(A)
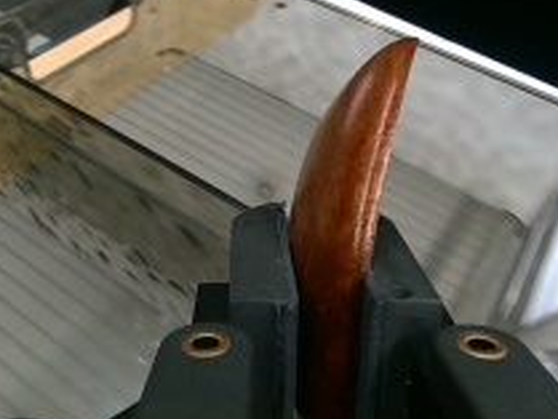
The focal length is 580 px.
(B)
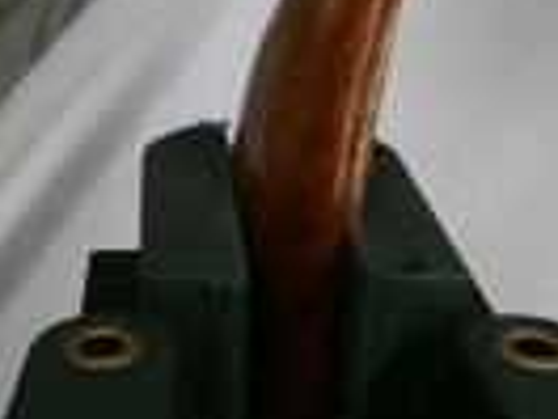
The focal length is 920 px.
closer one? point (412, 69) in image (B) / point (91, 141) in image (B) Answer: Point (91, 141) in image (B).
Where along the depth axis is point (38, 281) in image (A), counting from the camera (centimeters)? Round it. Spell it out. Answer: Twenty-six centimetres.
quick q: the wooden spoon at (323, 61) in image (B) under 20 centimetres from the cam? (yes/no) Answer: Yes.
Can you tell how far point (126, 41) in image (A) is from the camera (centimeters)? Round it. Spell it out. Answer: Thirty-five centimetres.
